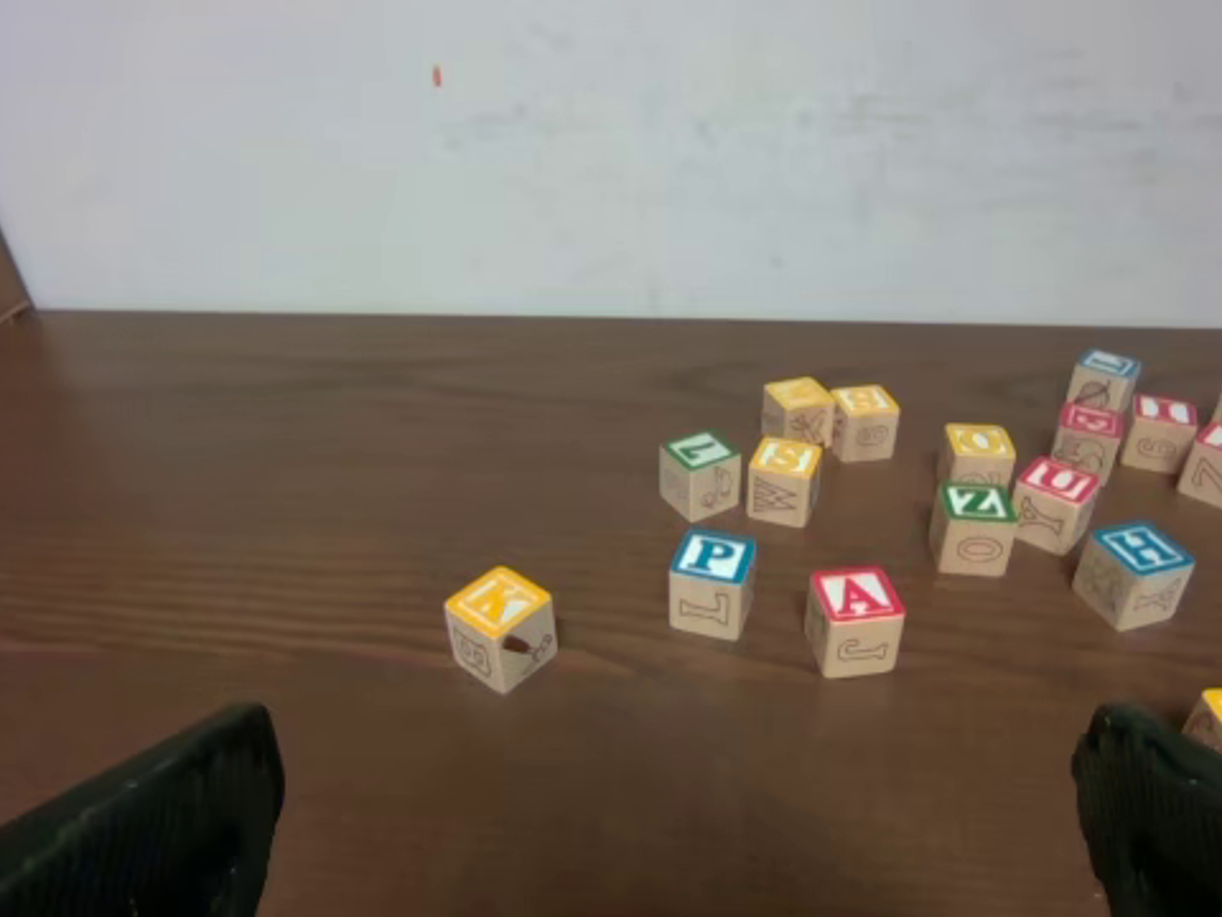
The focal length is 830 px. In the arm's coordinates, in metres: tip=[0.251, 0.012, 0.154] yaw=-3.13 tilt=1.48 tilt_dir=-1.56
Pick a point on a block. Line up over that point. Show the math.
Block: at (500, 610)
Going straight down, the gripper lands: below the image
Offset right in the image ≈ -0.062 m
Offset up in the image ≈ 0.171 m
Image right, in the arm's axes = (cos(yaw), sin(yaw)) = (cos(-3.13), sin(-3.13)) = (-1.000, -0.012)
Image up, in the arm's axes = (-sin(yaw), cos(yaw)) = (0.012, -1.000)
Move = offset right × image right + offset up × image up = -0.062 × (-1.000, -0.012) + 0.171 × (0.012, -1.000) = (0.064, -0.170) m
New position = tip + move = (0.251, 0.012) + (0.064, -0.170) = (0.315, -0.158) m
Distance to move = √(0.064² + (-0.170)²) = 0.182 m
Lined up to begin with (within 0.02 m)? 0.182 ≥ 0.02, so no
